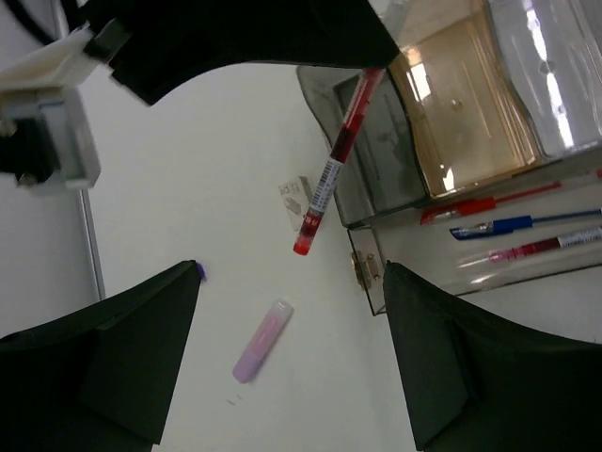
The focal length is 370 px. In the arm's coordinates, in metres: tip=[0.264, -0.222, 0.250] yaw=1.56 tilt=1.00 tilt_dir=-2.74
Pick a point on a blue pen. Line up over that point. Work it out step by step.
Blue pen: at (496, 228)
Spot straight below the gripper: (426, 246)
Gap right in the picture ≈ 0.061 m
Gap up in the picture ≈ 0.018 m
Picture right, in the arm's axes = (cos(yaw), sin(yaw)) = (cos(1.56), sin(1.56)) = (0.011, 1.000)
Picture up, in the arm's axes = (-sin(yaw), cos(yaw)) = (-1.000, 0.011)
Move = gap right × picture right + gap up × picture up = 0.061 × (0.011, 1.000) + 0.018 × (-1.000, 0.011) = (-0.017, 0.061) m
Target = tip + move = (0.264, -0.222) + (-0.017, 0.061) = (0.247, -0.161) m
Distance to move = √((-0.017)² + 0.061²) = 0.063 m
Lined up already (within 0.02 m)? 0.063 ≥ 0.02, so no
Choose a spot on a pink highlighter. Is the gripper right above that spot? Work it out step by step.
Pink highlighter: at (277, 317)
Spot straight below the gripper: (426, 246)
Gap right in the picture ≈ -0.167 m
Gap up in the picture ≈ -0.085 m
Picture right, in the arm's axes = (cos(yaw), sin(yaw)) = (cos(1.56), sin(1.56)) = (0.011, 1.000)
Picture up, in the arm's axes = (-sin(yaw), cos(yaw)) = (-1.000, 0.011)
Move = gap right × picture right + gap up × picture up = -0.167 × (0.011, 1.000) + (-0.085) × (-1.000, 0.011) = (0.083, -0.168) m
Target = tip + move = (0.264, -0.222) + (0.083, -0.168) = (0.347, -0.390) m
Distance to move = √(0.083² + (-0.168)²) = 0.187 m
Lined up (within 0.02 m)? 0.187 ≥ 0.02, so no
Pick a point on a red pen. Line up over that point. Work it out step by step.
Red pen: at (371, 77)
Spot straight below the gripper: (426, 246)
Gap right in the picture ≈ 0.015 m (measured in the arm's xy plane; from this camera angle, the point appears left of the landing spot)
Gap up in the picture ≈ 0.095 m
Picture right, in the arm's axes = (cos(yaw), sin(yaw)) = (cos(1.56), sin(1.56)) = (0.011, 1.000)
Picture up, in the arm's axes = (-sin(yaw), cos(yaw)) = (-1.000, 0.011)
Move = gap right × picture right + gap up × picture up = 0.015 × (0.011, 1.000) + 0.095 × (-1.000, 0.011) = (-0.095, 0.016) m
Target = tip + move = (0.264, -0.222) + (-0.095, 0.016) = (0.169, -0.206) m
Distance to move = √((-0.095)² + 0.016²) = 0.096 m
Lined up already (within 0.02 m)? 0.096 ≥ 0.02, so no
